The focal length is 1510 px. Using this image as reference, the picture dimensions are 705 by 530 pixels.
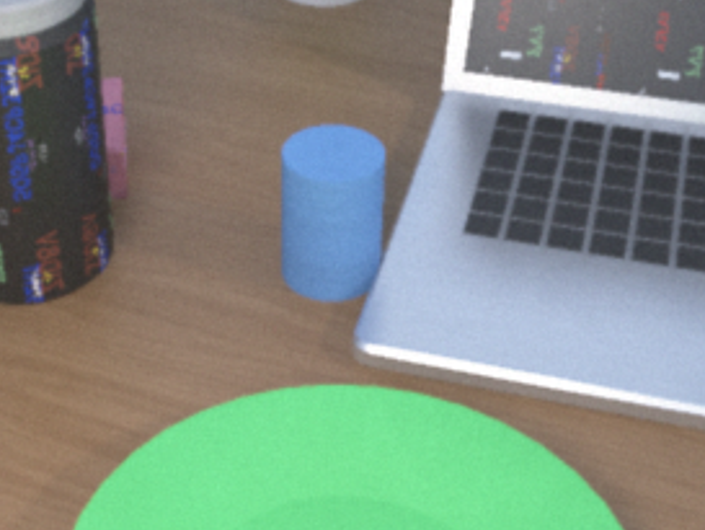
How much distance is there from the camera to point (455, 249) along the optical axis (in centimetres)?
69.8

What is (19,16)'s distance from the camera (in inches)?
23.03

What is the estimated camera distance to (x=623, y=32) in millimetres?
787

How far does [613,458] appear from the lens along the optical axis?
61.3cm

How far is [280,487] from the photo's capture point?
1.916 ft
